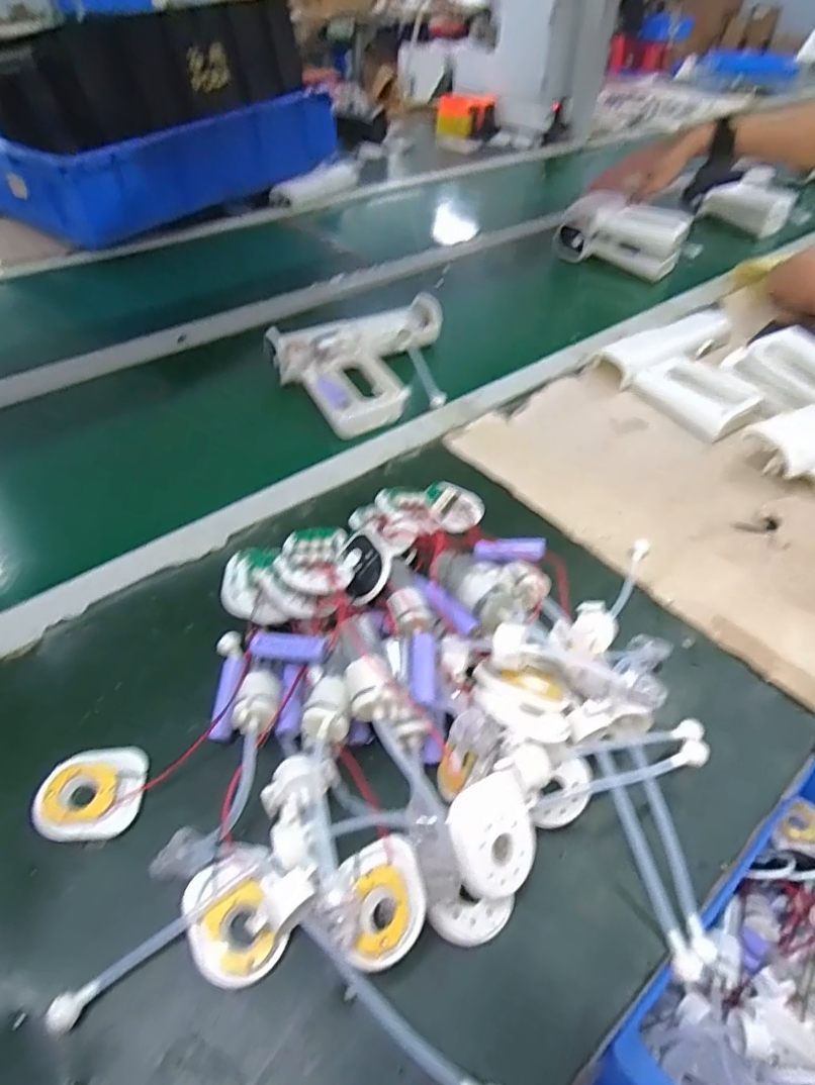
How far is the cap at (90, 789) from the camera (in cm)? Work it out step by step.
Edges: (33, 800), (142, 800)
Physical span ≈ 6.5 cm
Apparent span = 142 - 33 = 109 px
Focal length ≈ 590 px
Depth = focal length * physical span / apparent span = 590 * 6.5 / 109 = 35.2 cm
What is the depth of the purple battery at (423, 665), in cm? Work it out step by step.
Edges: (423, 631), (423, 706)
Physical span ≈ 4.5 cm
Apparent span = 706 - 631 = 75 px
Depth = focal length * physical span / apparent span = 590 * 4.5 / 75 = 35.4 cm
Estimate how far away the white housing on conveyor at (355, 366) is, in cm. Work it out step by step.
Edges: (271, 359), (443, 320)
Physical span ≈ 20.1 cm
Apparent span = sqrt((443 - 271)^2 + (359 - 320)^2) = 176 px
Depth = focal length * physical span / apparent span = 590 * 20.1 / 176 = 67.4 cm
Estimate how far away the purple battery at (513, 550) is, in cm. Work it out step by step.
Edges: (472, 551), (546, 550)
Physical span ≈ 5.4 cm
Apparent span = sqrt((546 - 472)^2 + (551 - 550)^2) = 74 px
Depth = focal length * physical span / apparent span = 590 * 5.4 / 74 = 43.1 cm
